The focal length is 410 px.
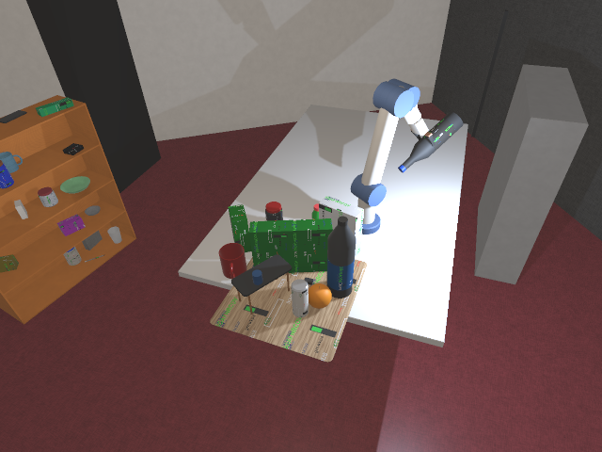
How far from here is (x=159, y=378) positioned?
2.218 meters

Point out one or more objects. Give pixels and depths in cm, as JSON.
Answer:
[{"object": "jar", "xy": [274, 211], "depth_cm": 160.9}, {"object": "bottle", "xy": [340, 259], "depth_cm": 128.1}, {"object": "box", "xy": [240, 226], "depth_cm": 149.9}, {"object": "can", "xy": [300, 298], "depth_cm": 127.5}]

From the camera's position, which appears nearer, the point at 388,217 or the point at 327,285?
the point at 327,285

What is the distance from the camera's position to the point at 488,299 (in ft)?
8.420

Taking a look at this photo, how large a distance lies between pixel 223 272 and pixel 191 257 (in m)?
0.169

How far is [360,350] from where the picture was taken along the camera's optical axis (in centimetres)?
231.4

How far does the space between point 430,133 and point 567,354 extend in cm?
159.6

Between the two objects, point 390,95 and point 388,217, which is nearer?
point 390,95

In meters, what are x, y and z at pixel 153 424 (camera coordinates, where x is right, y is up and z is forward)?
(-0.726, -0.976, 2.029)

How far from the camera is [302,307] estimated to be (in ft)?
4.284

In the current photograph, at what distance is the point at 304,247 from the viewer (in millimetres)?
1416

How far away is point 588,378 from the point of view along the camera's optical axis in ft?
7.069

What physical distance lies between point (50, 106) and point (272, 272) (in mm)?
1804

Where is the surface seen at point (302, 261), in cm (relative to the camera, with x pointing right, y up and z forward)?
(0.5, -12.5, 146.0)

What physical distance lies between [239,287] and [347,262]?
0.351 metres

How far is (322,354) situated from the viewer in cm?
123.7

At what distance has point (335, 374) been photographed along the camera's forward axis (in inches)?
86.94

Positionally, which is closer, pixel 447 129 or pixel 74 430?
pixel 447 129
